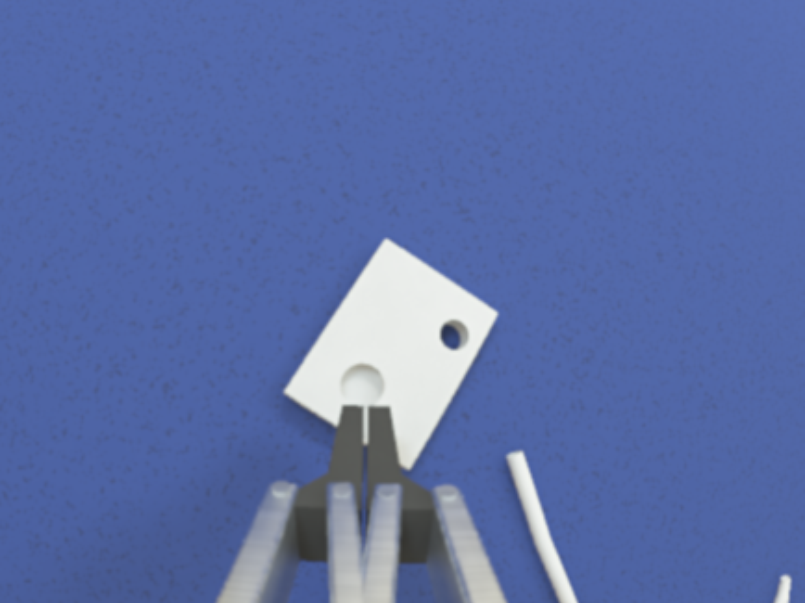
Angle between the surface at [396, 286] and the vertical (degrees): 90°
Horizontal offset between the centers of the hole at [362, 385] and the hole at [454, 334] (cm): 4 cm
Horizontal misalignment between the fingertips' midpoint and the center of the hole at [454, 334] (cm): 5 cm
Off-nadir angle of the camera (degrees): 19°
